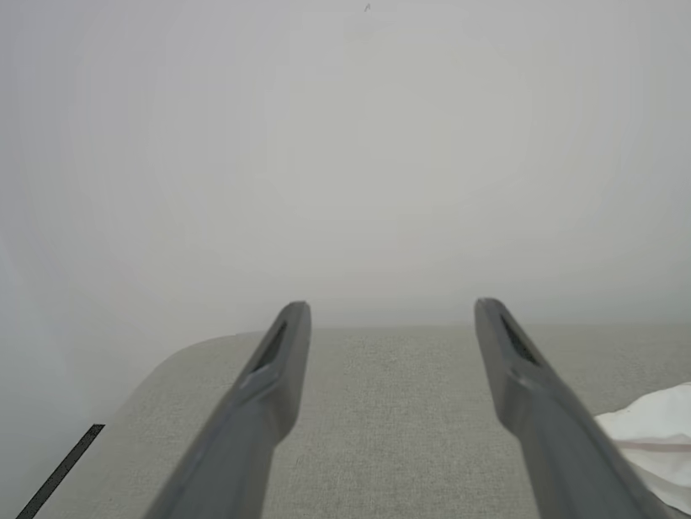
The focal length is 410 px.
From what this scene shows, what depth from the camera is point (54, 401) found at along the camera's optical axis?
0.661 m

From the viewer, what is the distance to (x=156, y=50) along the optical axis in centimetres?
46.3

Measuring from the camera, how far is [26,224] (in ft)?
1.911

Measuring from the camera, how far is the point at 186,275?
59.8cm

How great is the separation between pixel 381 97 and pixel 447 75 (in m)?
0.079

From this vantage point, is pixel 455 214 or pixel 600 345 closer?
pixel 600 345

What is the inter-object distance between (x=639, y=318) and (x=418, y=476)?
1.564 feet

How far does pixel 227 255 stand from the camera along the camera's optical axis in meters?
0.578

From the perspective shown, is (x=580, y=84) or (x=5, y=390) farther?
(x=5, y=390)

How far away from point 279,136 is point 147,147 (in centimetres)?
16.0

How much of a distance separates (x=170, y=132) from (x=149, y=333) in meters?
0.312

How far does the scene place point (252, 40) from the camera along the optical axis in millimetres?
451

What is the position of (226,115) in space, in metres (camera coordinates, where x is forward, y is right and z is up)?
(0.490, -0.137, 0.168)

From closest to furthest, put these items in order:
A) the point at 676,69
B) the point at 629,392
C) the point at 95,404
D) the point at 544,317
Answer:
the point at 629,392
the point at 676,69
the point at 544,317
the point at 95,404

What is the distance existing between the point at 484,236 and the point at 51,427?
69.9 cm

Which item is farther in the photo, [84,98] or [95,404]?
[95,404]

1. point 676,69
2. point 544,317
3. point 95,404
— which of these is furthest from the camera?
point 95,404

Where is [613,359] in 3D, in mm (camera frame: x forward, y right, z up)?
(344, 239, -90)

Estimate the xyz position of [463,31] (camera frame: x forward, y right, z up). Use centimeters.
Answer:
(43.1, 12.8, 25.1)

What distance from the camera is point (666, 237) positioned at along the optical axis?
51.4 centimetres

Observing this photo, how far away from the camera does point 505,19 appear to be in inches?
16.65

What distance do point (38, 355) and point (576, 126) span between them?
798mm

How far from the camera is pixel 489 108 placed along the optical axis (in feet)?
1.524
